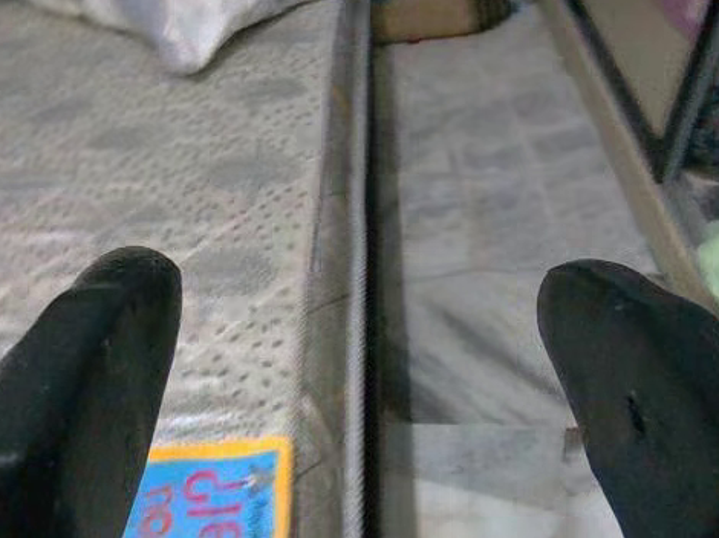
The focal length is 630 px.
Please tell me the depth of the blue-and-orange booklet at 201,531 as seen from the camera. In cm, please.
Around 39.4 cm.

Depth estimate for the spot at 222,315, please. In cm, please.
52.8 cm.

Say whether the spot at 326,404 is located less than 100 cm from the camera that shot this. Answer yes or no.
Yes.

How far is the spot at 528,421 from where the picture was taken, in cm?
Roughly 88.8 cm from the viewpoint.

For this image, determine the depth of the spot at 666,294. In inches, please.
3.3 in from the camera.

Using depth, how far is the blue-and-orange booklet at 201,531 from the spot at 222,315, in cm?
Somewhere around 18.5 cm.

